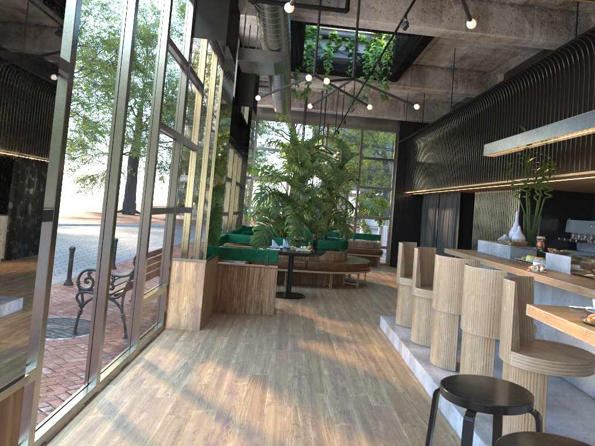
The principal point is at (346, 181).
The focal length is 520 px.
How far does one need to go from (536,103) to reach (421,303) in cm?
320

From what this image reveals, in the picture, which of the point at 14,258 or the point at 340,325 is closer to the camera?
the point at 14,258

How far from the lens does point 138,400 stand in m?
3.65

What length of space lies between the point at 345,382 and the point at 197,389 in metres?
1.21

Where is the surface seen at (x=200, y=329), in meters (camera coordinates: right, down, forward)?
(-1.63, 1.65, 5.76)

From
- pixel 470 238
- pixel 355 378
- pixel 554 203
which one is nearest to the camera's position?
pixel 355 378

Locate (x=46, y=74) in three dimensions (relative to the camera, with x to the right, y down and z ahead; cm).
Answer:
(-107, -38, 183)

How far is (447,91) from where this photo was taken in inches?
406

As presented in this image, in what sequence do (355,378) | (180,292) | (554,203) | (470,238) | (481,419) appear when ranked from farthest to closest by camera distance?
(470,238), (554,203), (180,292), (355,378), (481,419)

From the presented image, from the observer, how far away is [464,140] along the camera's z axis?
9530 millimetres

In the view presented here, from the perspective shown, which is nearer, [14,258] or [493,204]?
[14,258]

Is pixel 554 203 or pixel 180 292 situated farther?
pixel 554 203

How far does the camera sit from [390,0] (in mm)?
6880

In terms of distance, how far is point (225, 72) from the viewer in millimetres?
6029

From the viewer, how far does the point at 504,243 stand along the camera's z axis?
19.7ft

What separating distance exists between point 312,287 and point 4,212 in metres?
8.04

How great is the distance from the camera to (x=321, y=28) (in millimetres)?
10272

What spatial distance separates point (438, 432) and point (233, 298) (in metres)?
3.88

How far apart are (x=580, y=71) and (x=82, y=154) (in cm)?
505

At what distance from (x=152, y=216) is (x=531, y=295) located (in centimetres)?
355

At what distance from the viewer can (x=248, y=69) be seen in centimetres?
732

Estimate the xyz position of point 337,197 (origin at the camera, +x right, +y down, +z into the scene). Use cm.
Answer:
(-18, 32, 1063)

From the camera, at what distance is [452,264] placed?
4.49 m
